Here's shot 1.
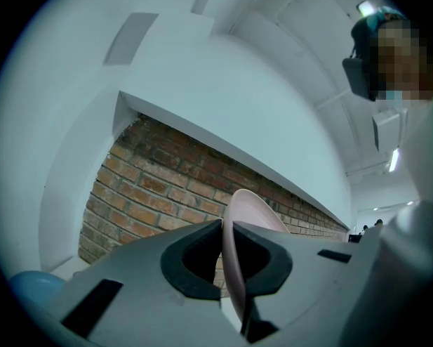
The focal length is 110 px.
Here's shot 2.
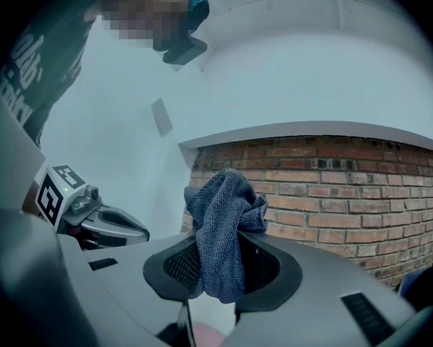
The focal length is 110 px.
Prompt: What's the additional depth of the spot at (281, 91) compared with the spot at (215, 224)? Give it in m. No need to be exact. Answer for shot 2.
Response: It's 0.28 m deeper.

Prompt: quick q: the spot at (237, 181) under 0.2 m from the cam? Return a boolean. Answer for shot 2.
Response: true

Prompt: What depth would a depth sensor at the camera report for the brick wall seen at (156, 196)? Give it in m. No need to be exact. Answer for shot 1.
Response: 0.37 m or so.

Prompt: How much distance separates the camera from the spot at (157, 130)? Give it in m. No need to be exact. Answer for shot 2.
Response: It's about 0.65 m away.

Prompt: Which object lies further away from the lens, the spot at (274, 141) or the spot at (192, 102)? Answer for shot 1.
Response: The spot at (274, 141) is farther.

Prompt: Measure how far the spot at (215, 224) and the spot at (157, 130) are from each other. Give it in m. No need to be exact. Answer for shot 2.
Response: Around 0.76 m, point to point.

